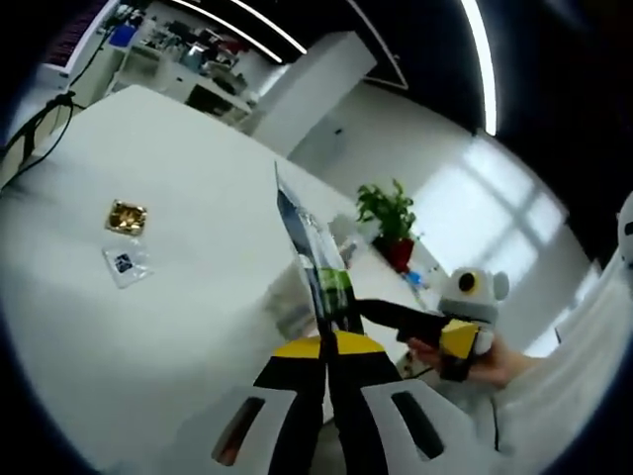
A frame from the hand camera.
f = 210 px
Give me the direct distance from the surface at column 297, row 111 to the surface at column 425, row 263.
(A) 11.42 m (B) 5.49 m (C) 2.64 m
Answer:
C
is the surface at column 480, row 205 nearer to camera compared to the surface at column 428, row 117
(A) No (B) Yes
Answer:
B
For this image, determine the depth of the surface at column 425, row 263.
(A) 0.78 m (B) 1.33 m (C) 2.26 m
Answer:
C
